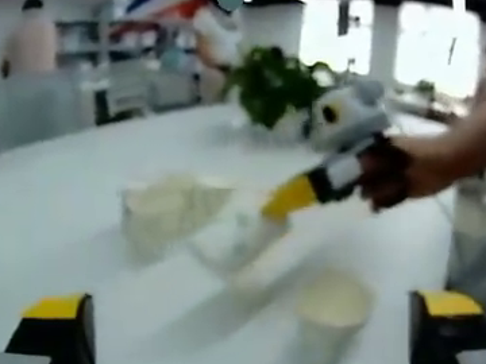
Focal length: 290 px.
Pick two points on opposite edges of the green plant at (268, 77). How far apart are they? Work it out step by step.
True size ≈ 24.0 cm
Edge pixels: (246, 55), (300, 110)
Apparent size = sqrt((300 - 246)^2 + (110 - 55)^2) = 77 px
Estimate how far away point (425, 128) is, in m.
1.338
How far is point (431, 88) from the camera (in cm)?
353.2
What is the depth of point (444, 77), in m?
3.793
